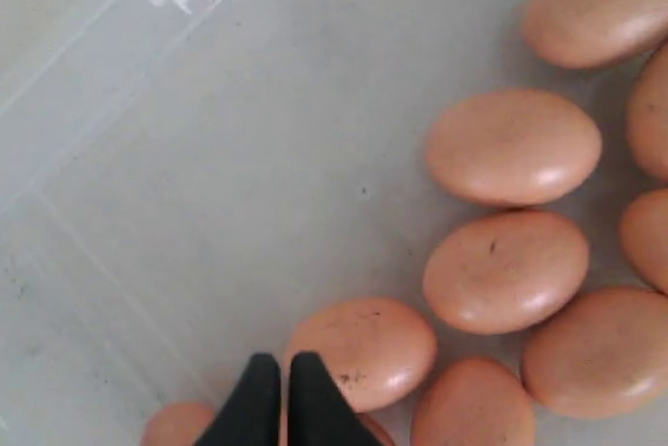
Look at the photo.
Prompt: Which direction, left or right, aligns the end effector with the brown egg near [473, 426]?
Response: Right.

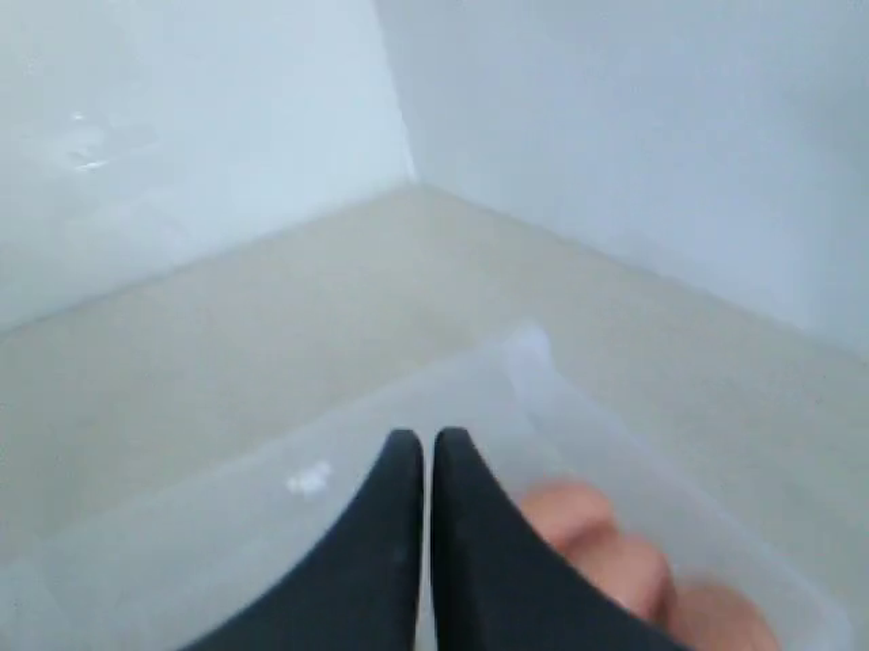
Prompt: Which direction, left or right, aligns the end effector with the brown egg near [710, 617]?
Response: Right.

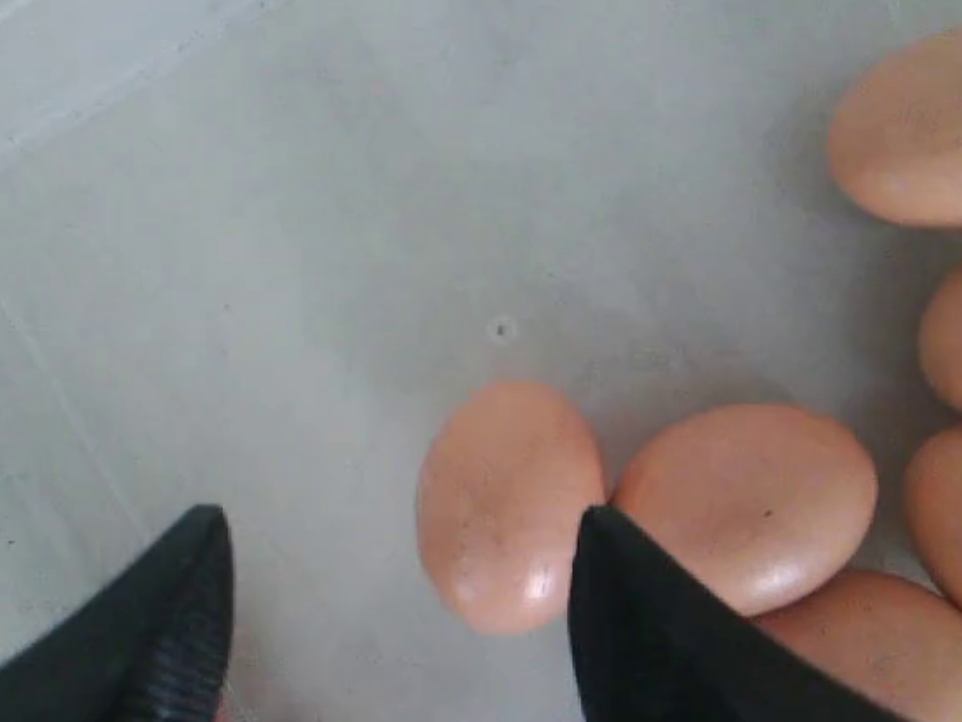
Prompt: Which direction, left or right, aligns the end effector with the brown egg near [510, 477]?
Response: Right.

